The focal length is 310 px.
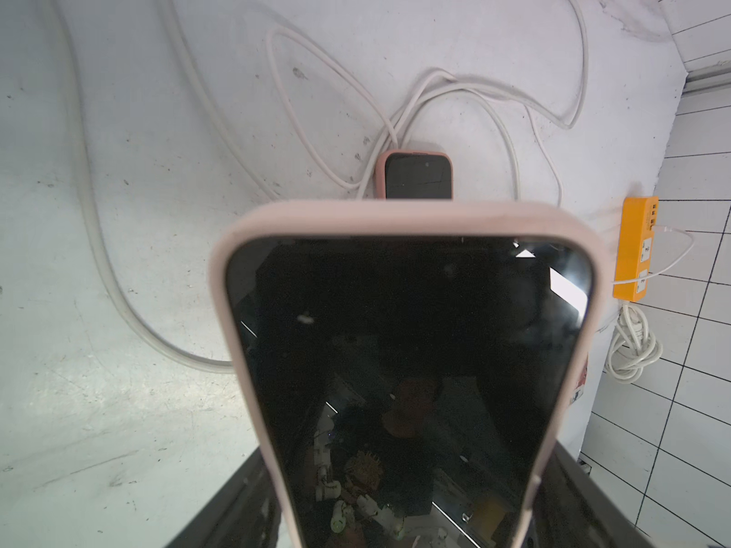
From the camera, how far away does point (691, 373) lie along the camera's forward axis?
0.465 meters

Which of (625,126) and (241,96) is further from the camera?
(625,126)

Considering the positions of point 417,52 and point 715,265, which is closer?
point 417,52

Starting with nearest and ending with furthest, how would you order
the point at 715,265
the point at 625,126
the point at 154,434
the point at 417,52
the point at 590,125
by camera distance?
the point at 154,434 → the point at 417,52 → the point at 590,125 → the point at 625,126 → the point at 715,265

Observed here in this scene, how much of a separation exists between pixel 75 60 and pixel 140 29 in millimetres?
32

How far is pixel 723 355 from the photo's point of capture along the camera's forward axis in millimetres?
438

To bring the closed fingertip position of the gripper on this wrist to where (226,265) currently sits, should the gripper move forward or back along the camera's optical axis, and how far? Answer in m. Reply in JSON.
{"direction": "back", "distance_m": 0.035}

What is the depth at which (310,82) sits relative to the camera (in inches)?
8.08

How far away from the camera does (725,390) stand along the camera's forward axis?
0.430m

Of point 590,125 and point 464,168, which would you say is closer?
point 464,168

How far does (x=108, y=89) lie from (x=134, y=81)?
0.012 m

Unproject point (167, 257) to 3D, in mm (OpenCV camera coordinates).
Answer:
(-112, -9, 186)

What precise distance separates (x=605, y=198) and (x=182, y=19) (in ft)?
1.686

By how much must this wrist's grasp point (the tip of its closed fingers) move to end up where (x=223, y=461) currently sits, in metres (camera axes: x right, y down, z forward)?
(-0.106, 0.071, 0.127)

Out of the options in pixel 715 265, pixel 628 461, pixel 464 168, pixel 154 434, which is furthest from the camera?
pixel 628 461

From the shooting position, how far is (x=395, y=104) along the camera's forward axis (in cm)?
23.7

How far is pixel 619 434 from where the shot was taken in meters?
0.527

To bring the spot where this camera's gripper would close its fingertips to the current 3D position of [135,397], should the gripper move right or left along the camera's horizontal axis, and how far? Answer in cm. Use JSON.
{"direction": "left", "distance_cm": 14.1}

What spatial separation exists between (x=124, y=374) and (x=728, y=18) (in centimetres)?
80.4

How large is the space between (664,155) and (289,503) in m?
0.784

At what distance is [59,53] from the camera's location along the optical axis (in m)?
0.152

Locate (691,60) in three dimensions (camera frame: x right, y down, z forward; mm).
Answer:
(554, -340, 475)

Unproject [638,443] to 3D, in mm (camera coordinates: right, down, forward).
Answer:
(484, 281, 504)

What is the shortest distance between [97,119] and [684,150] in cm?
80.7

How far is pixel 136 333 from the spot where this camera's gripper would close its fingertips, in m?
0.165

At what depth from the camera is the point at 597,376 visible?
1.719ft

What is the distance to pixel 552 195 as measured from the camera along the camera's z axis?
14.09 inches
